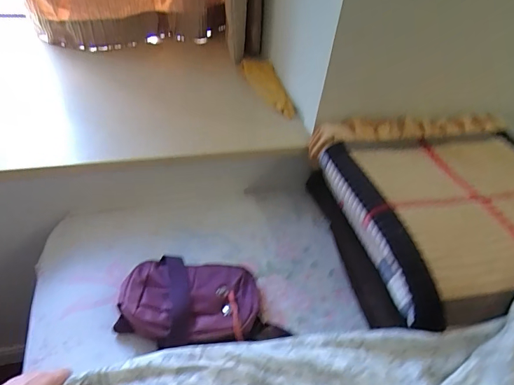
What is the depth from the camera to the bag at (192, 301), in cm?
67.2
